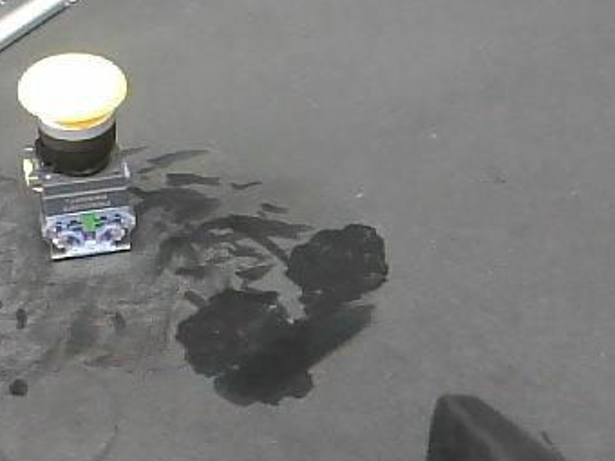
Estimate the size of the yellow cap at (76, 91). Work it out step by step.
True size ≈ 3.8 cm
Endpoints: (18, 91), (125, 91)
Size in the image = 125 − 18 = 107 px
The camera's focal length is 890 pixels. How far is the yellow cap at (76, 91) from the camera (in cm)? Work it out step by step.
Depth = focal length × true size ÷ size in the image = 890 × 3.8 ÷ 107 = 31.6 cm
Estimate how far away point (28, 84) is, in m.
0.320
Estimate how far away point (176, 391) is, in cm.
31.4
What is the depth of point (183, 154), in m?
0.412
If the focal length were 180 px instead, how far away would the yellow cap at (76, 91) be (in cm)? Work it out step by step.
Depth = focal length × true size ÷ size in the image = 180 × 3.8 ÷ 107 = 6.4 cm
